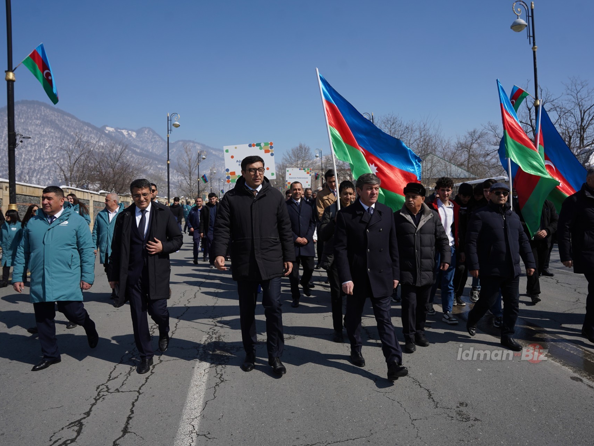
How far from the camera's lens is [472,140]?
38.0m

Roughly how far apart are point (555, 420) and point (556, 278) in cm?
688

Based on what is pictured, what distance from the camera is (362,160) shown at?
587cm

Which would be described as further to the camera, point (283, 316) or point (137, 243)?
point (283, 316)

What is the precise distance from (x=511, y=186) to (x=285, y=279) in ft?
19.0

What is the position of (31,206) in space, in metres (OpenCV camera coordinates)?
(-4.55, -0.28, 7.12)

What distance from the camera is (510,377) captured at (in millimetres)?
4041

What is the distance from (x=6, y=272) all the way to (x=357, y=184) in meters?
8.27

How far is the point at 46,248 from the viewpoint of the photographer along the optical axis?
450cm

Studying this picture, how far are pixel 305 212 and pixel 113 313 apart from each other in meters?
3.70

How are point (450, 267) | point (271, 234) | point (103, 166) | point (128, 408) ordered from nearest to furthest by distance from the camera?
point (128, 408) < point (271, 234) < point (450, 267) < point (103, 166)

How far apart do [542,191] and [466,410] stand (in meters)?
4.21

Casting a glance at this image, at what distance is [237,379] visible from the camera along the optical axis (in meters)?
4.07

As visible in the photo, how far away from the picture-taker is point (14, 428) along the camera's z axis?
3.18 metres

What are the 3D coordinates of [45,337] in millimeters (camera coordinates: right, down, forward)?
(-2672, 1210, 4417)

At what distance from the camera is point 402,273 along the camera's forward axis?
15.8 feet

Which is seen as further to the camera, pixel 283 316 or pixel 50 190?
pixel 283 316

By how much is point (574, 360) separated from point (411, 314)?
176cm

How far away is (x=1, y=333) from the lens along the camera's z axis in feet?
18.4

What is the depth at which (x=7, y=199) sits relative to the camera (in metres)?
15.0

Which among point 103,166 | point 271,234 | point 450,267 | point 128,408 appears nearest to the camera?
point 128,408

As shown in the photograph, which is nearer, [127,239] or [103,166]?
[127,239]

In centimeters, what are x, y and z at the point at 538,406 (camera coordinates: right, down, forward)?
(199, 151, 343)
